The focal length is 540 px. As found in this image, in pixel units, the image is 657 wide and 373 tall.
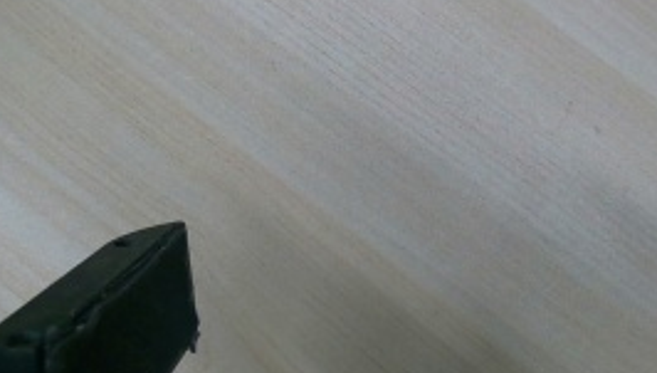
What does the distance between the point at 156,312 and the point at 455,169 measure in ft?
0.286

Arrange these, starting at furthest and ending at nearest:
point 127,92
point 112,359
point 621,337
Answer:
1. point 127,92
2. point 621,337
3. point 112,359

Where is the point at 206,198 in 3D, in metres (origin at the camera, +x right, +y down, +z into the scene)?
(-0.031, 0.003, 0.143)

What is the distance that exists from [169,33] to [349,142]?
58mm

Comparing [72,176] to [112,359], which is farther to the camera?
[72,176]

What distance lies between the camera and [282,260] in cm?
13.8

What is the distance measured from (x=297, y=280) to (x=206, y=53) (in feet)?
0.218

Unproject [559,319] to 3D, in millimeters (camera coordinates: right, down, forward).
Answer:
(59, 34, 131)

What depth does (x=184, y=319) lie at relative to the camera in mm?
90

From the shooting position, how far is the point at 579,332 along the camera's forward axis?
0.130 m

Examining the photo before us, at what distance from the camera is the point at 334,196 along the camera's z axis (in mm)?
141

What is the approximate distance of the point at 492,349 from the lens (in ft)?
0.427

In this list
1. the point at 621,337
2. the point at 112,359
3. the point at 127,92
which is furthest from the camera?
the point at 127,92

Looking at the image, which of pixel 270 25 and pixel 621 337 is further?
pixel 270 25

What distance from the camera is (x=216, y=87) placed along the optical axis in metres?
0.149

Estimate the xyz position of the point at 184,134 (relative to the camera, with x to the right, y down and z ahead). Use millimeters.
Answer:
(-37, -13, 147)

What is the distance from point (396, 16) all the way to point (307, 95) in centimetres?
3.4

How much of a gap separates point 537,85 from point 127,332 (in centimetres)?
12.0

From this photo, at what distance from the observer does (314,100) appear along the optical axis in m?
0.147

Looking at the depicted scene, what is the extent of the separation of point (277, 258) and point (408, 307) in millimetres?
36

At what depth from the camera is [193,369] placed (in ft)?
0.439

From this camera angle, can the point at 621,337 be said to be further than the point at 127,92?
No

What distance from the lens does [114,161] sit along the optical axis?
0.480ft
